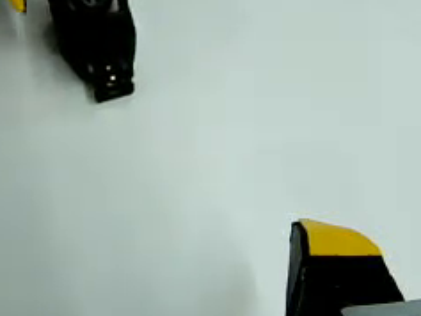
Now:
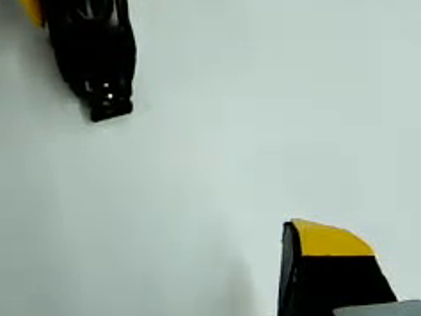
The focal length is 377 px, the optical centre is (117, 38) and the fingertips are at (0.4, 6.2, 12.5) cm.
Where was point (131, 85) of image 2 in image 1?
[132, 67]
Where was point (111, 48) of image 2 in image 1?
[112, 33]
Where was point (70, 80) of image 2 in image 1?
[73, 63]
